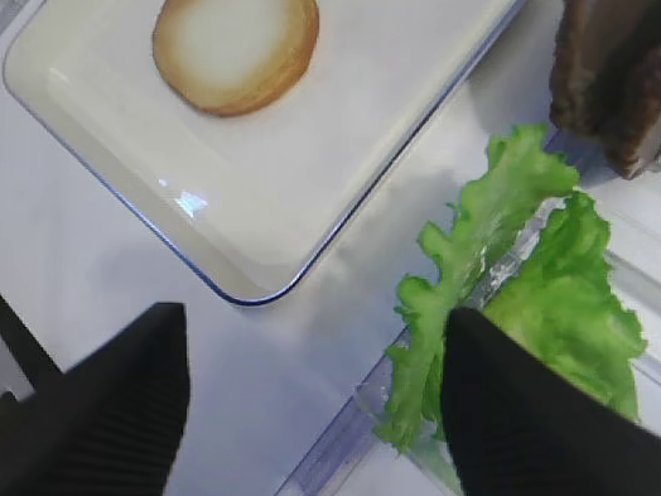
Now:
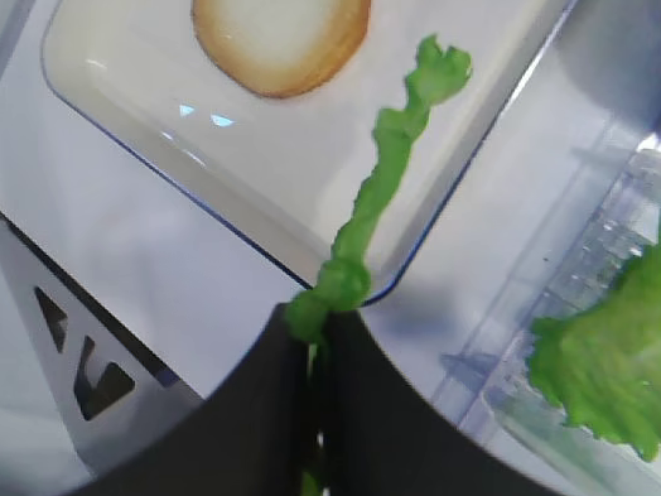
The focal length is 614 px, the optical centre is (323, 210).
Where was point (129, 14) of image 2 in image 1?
[97, 34]
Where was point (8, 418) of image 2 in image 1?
out of view
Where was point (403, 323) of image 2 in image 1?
[301, 339]
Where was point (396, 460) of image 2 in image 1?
on the gripper
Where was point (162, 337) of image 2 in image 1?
[60, 340]
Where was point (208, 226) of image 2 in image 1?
[130, 232]
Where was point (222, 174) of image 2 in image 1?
[153, 184]
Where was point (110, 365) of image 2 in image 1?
[5, 394]
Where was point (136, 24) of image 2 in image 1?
[102, 43]
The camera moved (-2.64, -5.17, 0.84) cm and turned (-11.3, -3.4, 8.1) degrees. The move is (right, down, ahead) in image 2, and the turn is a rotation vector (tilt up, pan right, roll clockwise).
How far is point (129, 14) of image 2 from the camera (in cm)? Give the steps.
Match in image 1: (97, 34)
Lens distortion: small
Corrected for the turn = (97, 34) rotated by (11.3, 3.4, -8.1) degrees = (90, -67)
Shift in y = -67 − 14 = -81 px
Pixels from centre = -67 − 210 = -277 px
Depth = (focal length × move down − pixels from centre × move ahead) / shift = (614 × (-5.17) − (-277) × 0.84) / (-81) = (-3174.38 − (-232.68)) / (-81) = -2941.7 / (-81) = 36.3 cm
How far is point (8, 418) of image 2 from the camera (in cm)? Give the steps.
Match in image 1: out of view, so can't triangulate
Depth ≈ 49.3 cm
